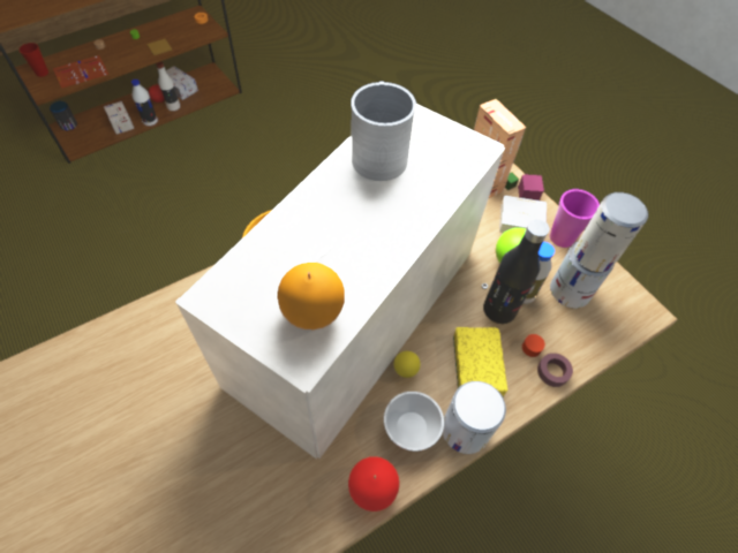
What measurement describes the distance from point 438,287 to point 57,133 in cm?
224.0

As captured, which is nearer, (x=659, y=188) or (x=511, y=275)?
(x=511, y=275)

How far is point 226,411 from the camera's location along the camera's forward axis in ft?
2.749

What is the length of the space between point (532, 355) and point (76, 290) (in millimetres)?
1735

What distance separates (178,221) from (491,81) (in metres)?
1.685

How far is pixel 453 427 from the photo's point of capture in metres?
0.763

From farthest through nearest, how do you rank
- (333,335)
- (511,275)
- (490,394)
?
(511,275) → (490,394) → (333,335)

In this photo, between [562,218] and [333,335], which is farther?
[562,218]

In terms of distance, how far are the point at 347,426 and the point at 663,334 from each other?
158.9cm

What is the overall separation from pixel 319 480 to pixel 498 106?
0.714 meters

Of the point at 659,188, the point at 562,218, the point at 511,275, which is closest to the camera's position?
the point at 511,275

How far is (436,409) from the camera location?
0.820 metres

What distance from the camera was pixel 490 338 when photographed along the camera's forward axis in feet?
2.916

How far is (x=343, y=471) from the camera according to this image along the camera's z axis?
795 millimetres

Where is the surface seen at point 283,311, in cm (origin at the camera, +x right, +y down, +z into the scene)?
(-9.3, 3.8, 58.8)

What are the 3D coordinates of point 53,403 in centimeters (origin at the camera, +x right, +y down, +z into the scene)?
(-48.6, 19.7, 83.6)

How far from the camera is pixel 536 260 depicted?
80.8cm

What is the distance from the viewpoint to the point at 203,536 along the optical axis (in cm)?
74.2

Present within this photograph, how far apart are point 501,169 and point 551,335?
0.329 metres

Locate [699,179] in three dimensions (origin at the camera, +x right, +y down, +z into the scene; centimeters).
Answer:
(147.1, -43.4, 241.3)

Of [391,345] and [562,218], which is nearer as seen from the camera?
[391,345]

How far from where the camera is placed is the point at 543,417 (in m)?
1.787

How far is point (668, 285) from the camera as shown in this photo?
2.094 m
